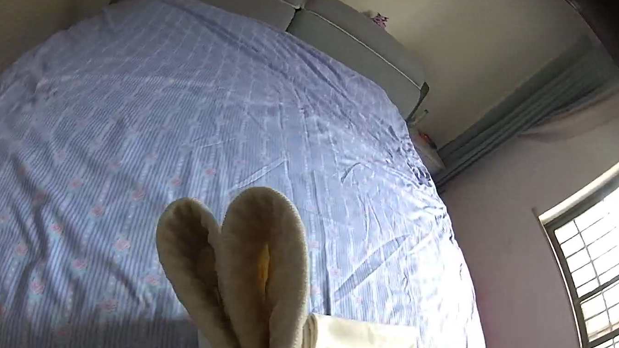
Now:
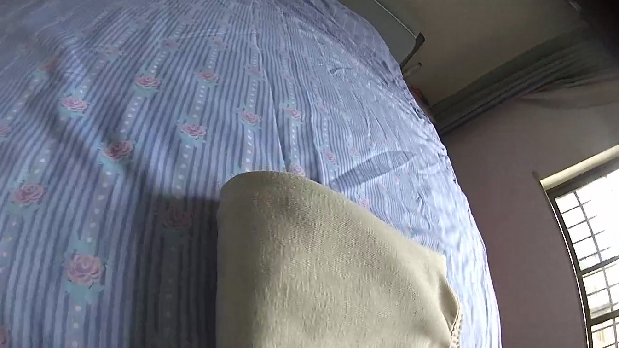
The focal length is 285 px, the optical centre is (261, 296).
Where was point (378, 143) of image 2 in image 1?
[373, 242]
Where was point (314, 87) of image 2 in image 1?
[328, 210]
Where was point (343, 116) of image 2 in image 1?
[348, 230]
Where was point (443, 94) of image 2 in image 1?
[451, 135]
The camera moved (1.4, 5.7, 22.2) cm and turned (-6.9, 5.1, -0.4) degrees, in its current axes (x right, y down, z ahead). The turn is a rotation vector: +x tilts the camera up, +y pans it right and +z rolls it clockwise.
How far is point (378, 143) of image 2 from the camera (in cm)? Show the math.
Match in image 1: (373, 242)
Lens distortion: too large to triangulate
Depth ≈ 39.5 cm
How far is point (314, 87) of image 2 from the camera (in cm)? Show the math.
Match in image 1: (328, 210)
Lens distortion: too large to triangulate
Depth ≈ 34.0 cm
